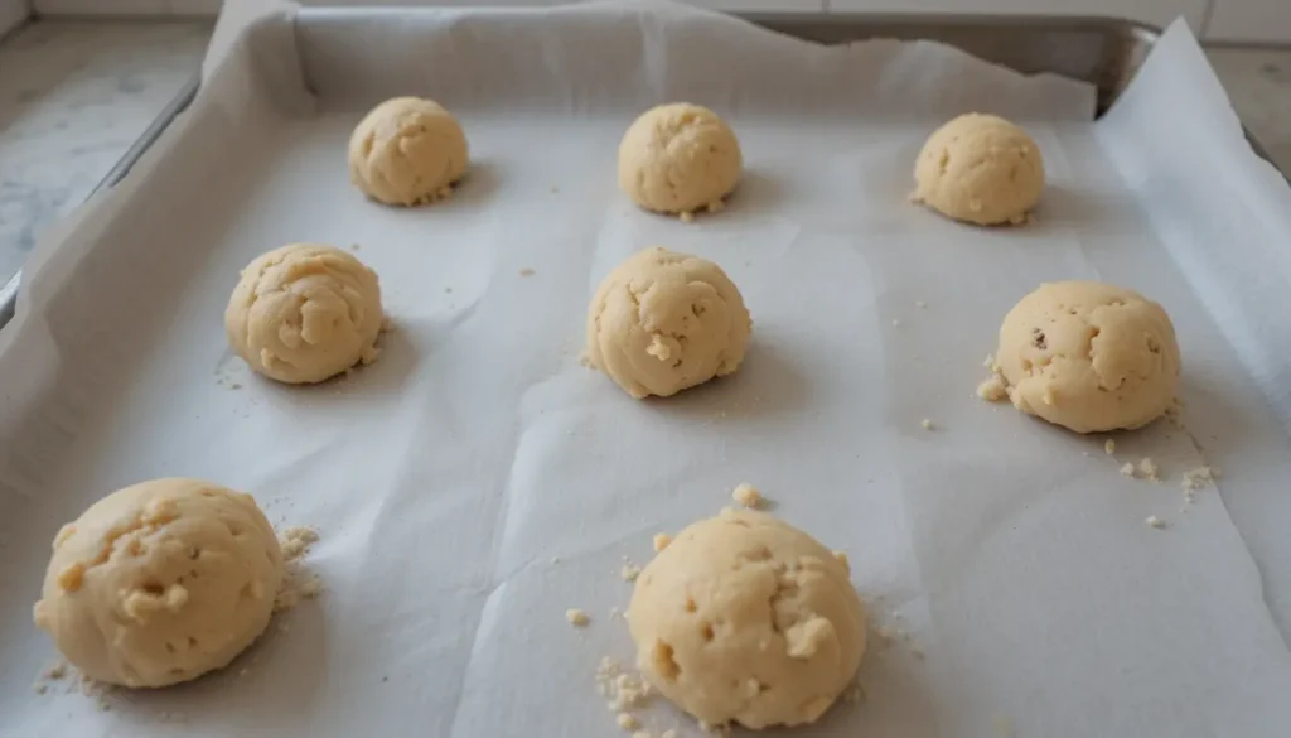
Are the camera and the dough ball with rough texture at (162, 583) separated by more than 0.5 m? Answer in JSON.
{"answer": false}

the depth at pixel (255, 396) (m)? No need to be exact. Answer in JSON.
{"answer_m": 0.40}

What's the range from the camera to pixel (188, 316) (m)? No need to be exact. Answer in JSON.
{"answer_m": 0.43}

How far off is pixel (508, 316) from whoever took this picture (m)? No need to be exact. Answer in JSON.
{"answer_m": 0.43}

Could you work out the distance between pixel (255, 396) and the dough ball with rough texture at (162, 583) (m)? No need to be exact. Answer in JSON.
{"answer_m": 0.09}

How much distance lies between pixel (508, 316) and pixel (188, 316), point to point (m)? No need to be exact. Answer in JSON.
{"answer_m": 0.08}

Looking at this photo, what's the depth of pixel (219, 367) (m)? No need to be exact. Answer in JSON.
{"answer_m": 0.41}

